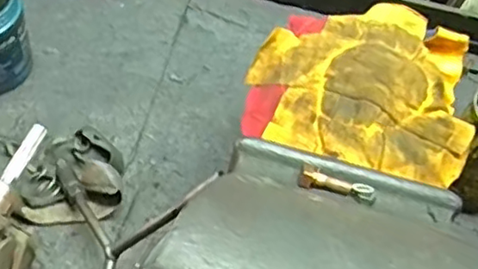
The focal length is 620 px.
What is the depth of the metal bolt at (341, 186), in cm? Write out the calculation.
Endpoints: (299, 174), (375, 196)
Actual span ≈ 5.0 cm
Span in pixels = √((375 − 299)² + (196 − 174)²) = 79 px
Distance from the camera = focal length × actual span / span in pixels = 620 × 5.0 / 79 = 39.2 cm
